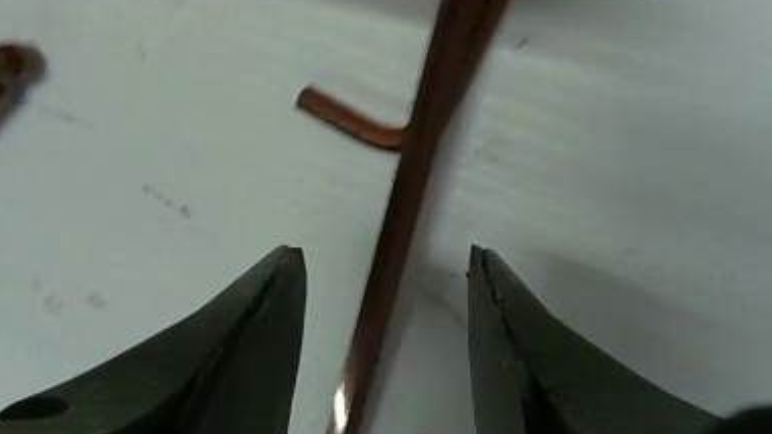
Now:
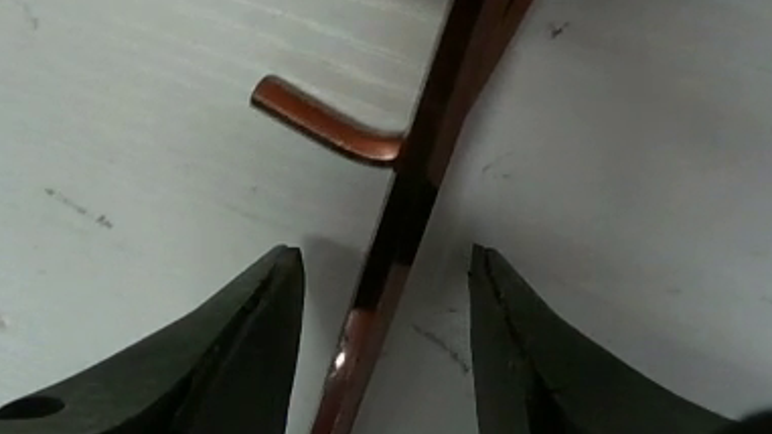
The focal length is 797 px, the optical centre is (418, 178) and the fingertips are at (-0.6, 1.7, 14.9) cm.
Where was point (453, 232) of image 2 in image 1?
[450, 206]
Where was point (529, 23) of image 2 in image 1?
[499, 37]
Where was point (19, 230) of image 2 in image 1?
[120, 221]
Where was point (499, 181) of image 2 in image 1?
[486, 163]
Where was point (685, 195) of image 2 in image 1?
[628, 169]
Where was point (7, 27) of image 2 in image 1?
[123, 60]
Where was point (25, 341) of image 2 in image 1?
[118, 317]
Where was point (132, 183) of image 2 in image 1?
[208, 179]
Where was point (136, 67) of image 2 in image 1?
[214, 86]
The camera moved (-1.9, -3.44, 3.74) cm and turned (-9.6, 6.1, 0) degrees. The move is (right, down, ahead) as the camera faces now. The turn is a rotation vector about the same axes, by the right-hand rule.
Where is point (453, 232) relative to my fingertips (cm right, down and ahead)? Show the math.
Match in image 1: (450, 206)
Lens distortion: small
Corrected for the turn = (450, 206) rotated by (9.6, -6.1, 0) degrees = (365, 72)
Shift in y = 72 - 232 = -160 px
Pixels from centre = 72 - 178 = -106 px
Depth = (focal length × move down - pixels from centre × move ahead) / shift = (797 × (-3.44) - (-106) × 3.74) / (-160) = (-2741.68 - (-396.44)) / (-160) = -2345.24 / (-160) = 14.7 cm
Right of the camera = (x - centre x) × depth / focal length = (453 - 418) × 14.7 / 797 = 0.6 cm
Down from the camera = (y - centre y) × depth / focal length = (232 - 178) × 14.7 / 797 = 1.0 cm
From the fingertips = (right, down, depth) - fingertips = (0.6, 1.0, 14.7) - (-0.6, 1.7, 14.9) = (1.2, -0.7, -0.2) cm
Between the fingers? yes
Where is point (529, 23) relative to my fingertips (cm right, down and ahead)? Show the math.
Match in image 1: (499, 37)
Lens distortion: small
Corrected for the turn = (499, 37) rotated by (9.6, -6.1, 0) degrees = (415, -105)
Shift in y = -105 - 23 = -128 px
Pixels from centre = -105 - 178 = -283 px
Depth = (focal length × move down - pixels from centre × move ahead) / shift = (797 × (-3.44) - (-283) × 3.74) / (-128) = (-2741.68 - (-1058.42)) / (-128) = -1683.26 / (-128) = 13.2 cm
Right of the camera = (x - centre x) × depth / focal length = (529 - 418) × 13.2 / 797 = 1.8 cm
Down from the camera = (y - centre y) × depth / focal length = (23 - 178) × 13.2 / 797 = -2.6 cm
From the fingertips = (right, down, depth) - fingertips = (1.8, -2.6, 13.2) - (-0.6, 1.7, 14.9) = (2.4, -4.3, -1.7) cm
Between the fingers? no
